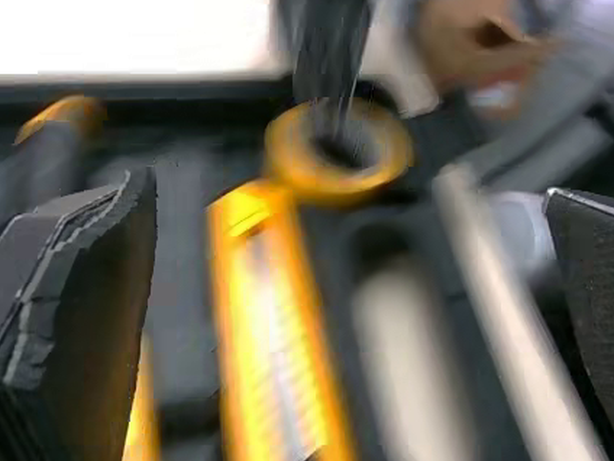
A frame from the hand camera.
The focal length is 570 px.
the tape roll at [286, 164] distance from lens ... 21.9 cm
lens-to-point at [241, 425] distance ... 16.1 cm
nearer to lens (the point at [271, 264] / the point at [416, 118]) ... The point at [271, 264]
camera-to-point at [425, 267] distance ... 20.4 cm
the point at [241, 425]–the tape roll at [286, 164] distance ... 9.9 cm
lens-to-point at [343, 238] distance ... 21.1 cm
